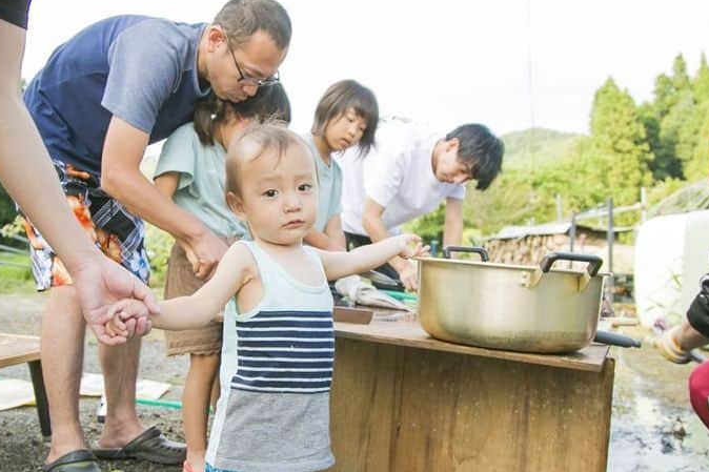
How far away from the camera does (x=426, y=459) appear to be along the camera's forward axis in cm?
242

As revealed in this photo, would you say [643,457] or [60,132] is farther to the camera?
[643,457]

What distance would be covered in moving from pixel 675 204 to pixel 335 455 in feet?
37.5

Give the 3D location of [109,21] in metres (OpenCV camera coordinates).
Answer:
(-0.90, -0.79, 2.68)

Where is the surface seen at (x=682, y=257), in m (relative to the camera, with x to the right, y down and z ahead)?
(3.19, 0.20, 7.80)

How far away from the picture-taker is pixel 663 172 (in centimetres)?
4172

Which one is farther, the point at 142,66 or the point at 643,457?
the point at 643,457

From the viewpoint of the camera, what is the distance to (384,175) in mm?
3908

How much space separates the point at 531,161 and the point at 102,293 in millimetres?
30899

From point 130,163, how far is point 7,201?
23559mm

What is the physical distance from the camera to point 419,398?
2.43 meters

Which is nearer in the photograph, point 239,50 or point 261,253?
point 261,253

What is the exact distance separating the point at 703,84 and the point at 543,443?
44.7 meters

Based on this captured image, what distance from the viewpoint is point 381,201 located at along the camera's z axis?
3.89 m

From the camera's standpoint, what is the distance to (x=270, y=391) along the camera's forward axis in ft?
5.87

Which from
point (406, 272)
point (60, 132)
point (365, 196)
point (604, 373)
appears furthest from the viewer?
point (365, 196)

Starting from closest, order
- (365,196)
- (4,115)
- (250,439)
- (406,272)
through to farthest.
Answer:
(4,115)
(250,439)
(406,272)
(365,196)

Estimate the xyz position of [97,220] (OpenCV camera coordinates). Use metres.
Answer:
(-0.94, -0.06, 2.68)

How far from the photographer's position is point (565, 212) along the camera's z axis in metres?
32.3

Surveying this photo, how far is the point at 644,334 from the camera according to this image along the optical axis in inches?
330

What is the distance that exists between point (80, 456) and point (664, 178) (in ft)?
136

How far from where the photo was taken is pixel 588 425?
2172 mm

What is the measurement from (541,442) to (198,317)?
1.10 metres
